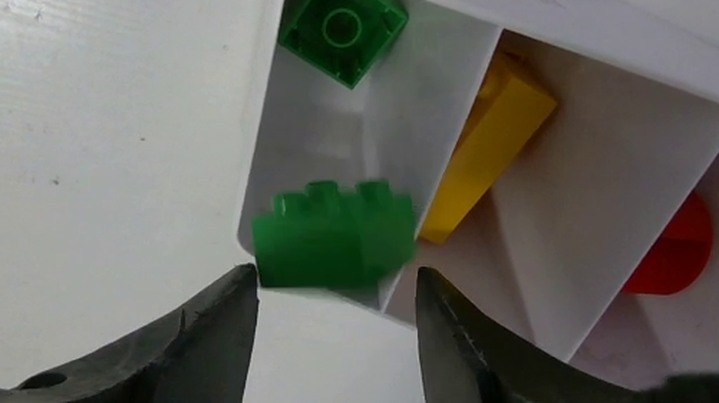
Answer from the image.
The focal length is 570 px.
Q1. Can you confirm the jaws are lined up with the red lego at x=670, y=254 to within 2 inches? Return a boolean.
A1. false

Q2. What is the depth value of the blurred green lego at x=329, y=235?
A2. 5.6 inches

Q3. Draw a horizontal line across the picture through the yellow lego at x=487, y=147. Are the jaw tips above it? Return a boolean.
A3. false

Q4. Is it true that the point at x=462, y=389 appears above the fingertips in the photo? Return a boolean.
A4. false

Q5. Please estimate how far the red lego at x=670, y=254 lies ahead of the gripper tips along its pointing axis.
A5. 0.7 inches

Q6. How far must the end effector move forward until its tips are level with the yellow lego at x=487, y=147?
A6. 2.0 inches

